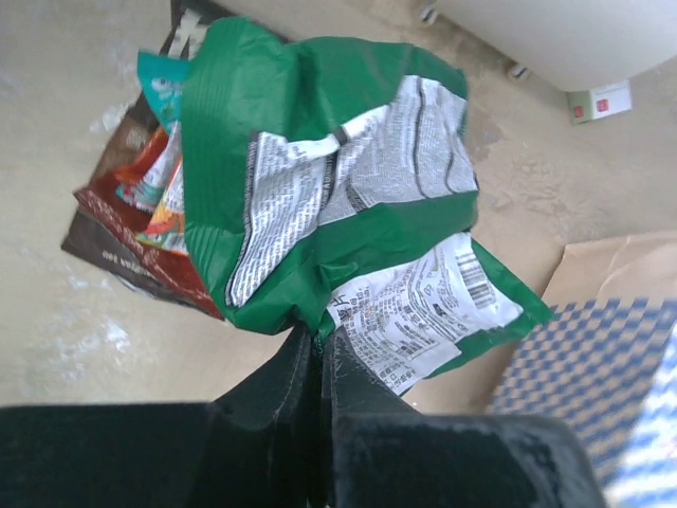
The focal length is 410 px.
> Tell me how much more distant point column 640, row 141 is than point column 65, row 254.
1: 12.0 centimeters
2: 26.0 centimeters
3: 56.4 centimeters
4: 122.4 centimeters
1
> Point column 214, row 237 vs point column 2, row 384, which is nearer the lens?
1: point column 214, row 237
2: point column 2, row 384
1
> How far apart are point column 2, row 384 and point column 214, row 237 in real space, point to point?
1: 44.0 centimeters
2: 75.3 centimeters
1
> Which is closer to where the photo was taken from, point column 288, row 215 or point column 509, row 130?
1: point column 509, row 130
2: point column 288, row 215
2
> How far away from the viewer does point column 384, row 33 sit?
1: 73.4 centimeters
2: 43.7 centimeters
2
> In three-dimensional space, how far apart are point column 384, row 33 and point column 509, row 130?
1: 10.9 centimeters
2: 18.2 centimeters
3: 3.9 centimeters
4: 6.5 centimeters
2
